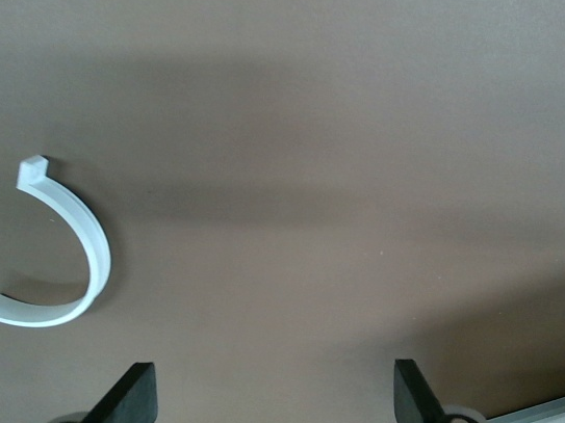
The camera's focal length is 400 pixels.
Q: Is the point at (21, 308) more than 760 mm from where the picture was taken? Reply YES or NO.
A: NO
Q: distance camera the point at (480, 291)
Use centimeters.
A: Roughly 38.0 cm
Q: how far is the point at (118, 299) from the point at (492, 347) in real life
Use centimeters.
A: Roughly 39.0 cm
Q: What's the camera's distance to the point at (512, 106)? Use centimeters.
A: Roughly 31.1 cm
